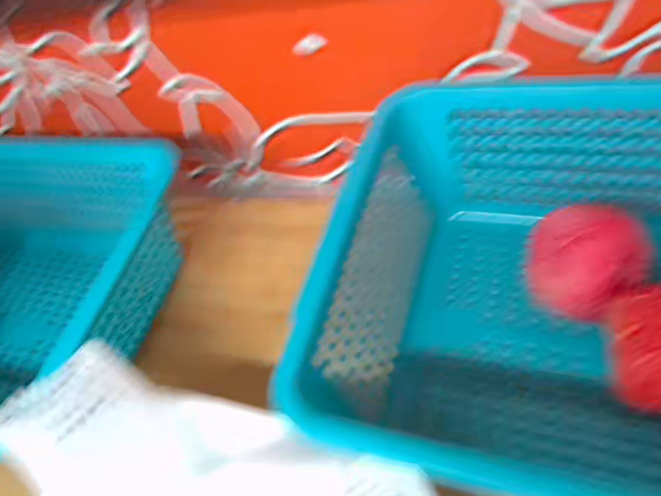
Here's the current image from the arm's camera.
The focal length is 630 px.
[request] Pick the nearer of the spot at pixel (326, 492) and the spot at pixel (190, 190).
[reply] the spot at pixel (326, 492)
[request] The spot at pixel (369, 44) or the spot at pixel (258, 443), farther from camera?
[reply] the spot at pixel (369, 44)
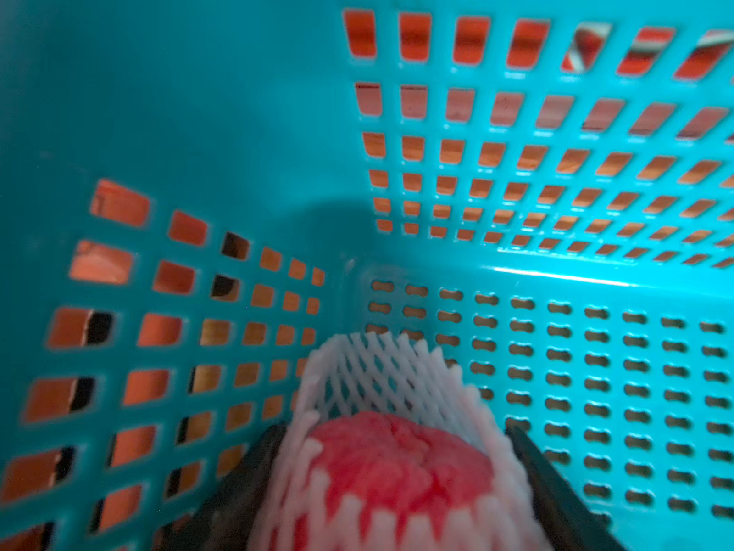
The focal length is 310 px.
[request] Pick the nearer of the spot at pixel (277, 104) and the spot at pixel (649, 323).
[reply] the spot at pixel (277, 104)
[request] The spot at pixel (664, 406) or the spot at pixel (497, 74), farther from camera?
[reply] the spot at pixel (664, 406)
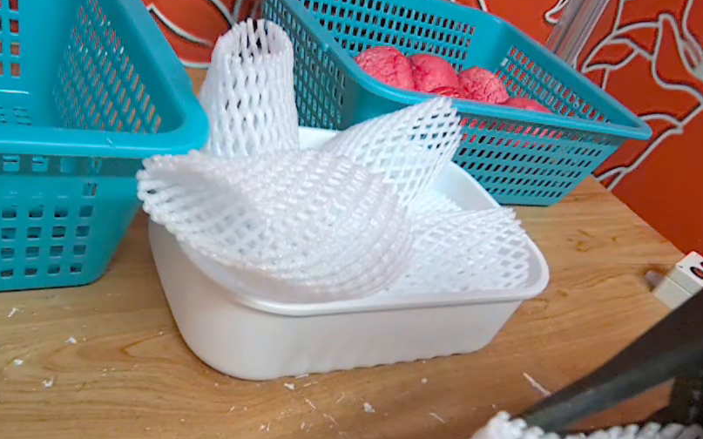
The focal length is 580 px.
[request] Pick the nearer of the spot at pixel (550, 304) and the spot at pixel (273, 35).
[reply] the spot at pixel (273, 35)
[request] The spot at pixel (186, 189) or the spot at pixel (550, 296), farther from camera?
[reply] the spot at pixel (550, 296)
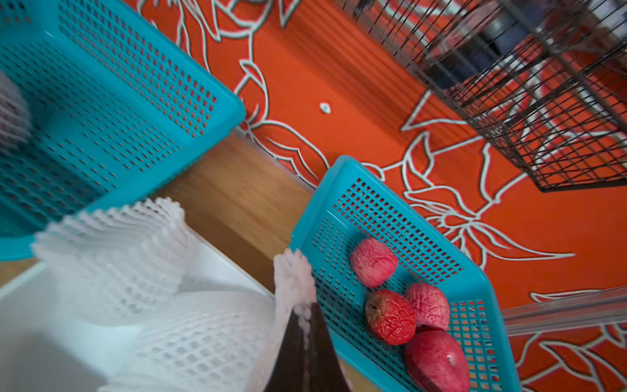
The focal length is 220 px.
[request] Pick the nearer of the spot at pixel (293, 302) and the spot at pixel (374, 361).
[reply] the spot at pixel (293, 302)
